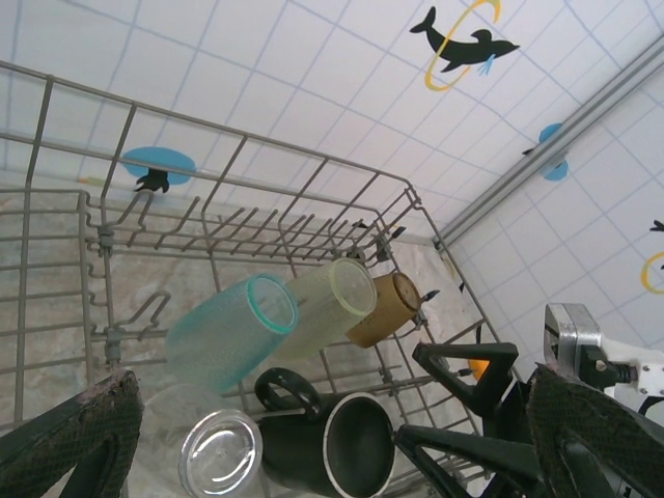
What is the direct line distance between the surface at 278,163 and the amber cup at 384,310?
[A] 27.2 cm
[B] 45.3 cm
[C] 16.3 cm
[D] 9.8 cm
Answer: A
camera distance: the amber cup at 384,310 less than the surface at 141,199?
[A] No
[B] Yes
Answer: B
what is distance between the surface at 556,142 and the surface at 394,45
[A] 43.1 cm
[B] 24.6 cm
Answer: A
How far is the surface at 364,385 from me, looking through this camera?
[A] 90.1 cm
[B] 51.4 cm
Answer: B
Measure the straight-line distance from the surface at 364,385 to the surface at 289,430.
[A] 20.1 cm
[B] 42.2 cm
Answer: A
